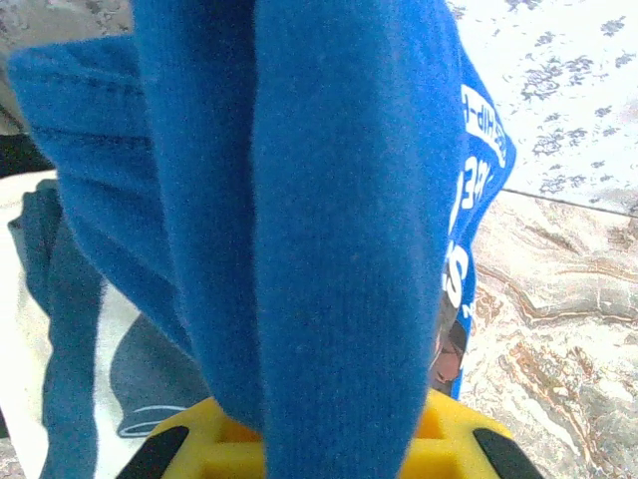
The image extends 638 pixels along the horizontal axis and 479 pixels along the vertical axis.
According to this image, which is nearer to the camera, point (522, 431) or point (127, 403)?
point (127, 403)

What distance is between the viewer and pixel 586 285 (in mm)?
420

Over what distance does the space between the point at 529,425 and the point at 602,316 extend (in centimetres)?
14.6

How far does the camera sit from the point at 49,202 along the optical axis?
0.697 feet

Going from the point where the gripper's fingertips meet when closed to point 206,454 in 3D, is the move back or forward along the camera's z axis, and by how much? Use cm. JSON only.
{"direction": "back", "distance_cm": 3.6}

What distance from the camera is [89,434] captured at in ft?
0.678

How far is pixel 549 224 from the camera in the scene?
432 millimetres

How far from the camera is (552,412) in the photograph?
0.376 meters

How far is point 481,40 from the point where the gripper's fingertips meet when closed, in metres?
0.246

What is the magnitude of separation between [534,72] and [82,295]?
12.48 inches

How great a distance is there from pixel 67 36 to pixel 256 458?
351 mm

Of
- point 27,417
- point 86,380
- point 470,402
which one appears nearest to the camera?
point 86,380

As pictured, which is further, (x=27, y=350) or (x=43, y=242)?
(x=27, y=350)

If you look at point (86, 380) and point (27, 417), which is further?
point (27, 417)

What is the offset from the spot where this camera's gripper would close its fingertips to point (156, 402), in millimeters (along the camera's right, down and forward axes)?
(-94, 55, 121)

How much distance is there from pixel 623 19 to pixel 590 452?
37.3cm

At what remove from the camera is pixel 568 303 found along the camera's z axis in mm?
410

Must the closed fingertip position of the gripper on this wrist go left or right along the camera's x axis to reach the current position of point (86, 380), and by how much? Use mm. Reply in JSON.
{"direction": "left", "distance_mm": 127}

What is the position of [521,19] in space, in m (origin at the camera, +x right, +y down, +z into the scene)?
(0.118, -0.131, 0.230)

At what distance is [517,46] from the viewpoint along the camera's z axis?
0.249 m

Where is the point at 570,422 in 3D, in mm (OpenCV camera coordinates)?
(241, 178, 377)

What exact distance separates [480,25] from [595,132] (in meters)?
0.158

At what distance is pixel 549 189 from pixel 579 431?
0.246 metres

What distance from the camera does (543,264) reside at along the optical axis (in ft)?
1.369

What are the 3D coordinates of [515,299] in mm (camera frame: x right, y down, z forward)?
(198, 62, 401)

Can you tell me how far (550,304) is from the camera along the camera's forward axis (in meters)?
0.406

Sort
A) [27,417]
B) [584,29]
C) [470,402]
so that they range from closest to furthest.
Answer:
[584,29]
[27,417]
[470,402]
